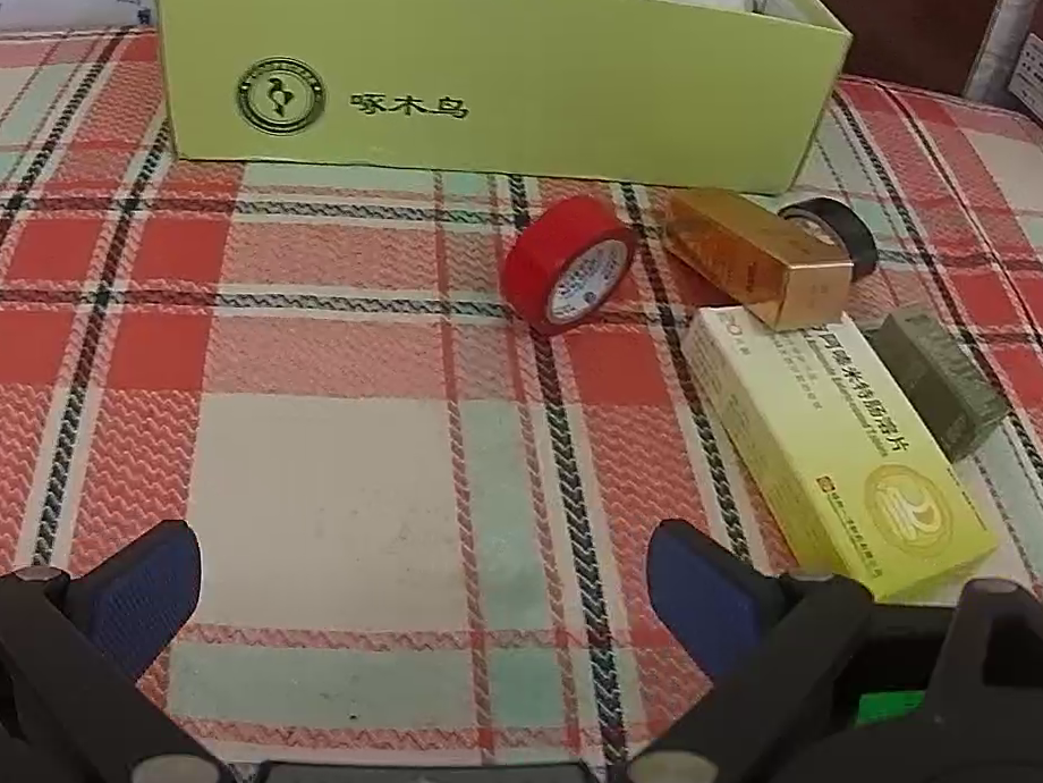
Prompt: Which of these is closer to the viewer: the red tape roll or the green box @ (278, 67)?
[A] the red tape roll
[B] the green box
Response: A

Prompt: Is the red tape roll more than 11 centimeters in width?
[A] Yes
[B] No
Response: B

